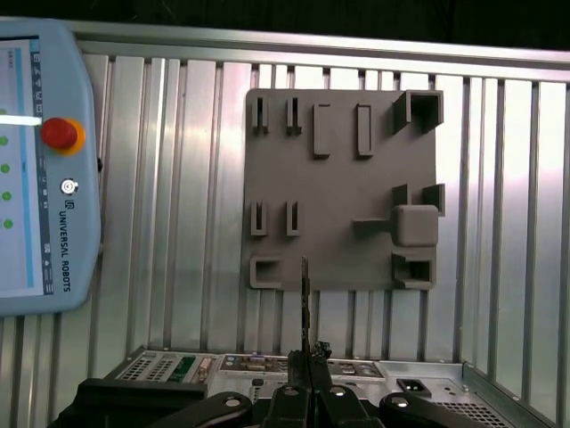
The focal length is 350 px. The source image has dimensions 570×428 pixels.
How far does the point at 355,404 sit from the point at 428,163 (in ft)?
1.090

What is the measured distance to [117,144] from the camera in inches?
14.99

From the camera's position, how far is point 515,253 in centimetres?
38.7

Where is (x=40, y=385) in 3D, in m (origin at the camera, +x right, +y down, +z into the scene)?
(-0.260, 0.178, 0.370)

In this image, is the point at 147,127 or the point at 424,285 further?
the point at 147,127

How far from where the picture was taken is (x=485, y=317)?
38.5 cm

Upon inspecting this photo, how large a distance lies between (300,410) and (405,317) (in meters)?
0.317

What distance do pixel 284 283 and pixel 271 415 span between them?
0.282m

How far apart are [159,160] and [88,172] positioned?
0.071 m

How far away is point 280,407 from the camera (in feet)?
0.326

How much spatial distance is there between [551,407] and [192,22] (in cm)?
133.8

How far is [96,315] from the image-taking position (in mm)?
378

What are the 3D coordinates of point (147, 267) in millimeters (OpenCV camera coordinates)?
(-149, 53, 379)

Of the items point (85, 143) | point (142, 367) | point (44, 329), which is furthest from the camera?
point (44, 329)

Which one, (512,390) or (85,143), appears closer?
(85,143)

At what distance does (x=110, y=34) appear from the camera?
0.382 meters

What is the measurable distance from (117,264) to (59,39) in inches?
9.24

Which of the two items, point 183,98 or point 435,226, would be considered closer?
point 435,226

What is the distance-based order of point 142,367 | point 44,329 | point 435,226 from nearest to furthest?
point 435,226, point 142,367, point 44,329

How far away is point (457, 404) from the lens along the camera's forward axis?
0.313 meters

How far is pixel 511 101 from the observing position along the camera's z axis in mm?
393

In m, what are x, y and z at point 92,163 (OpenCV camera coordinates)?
(-0.192, -0.054, 0.348)

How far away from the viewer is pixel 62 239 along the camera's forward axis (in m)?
0.343
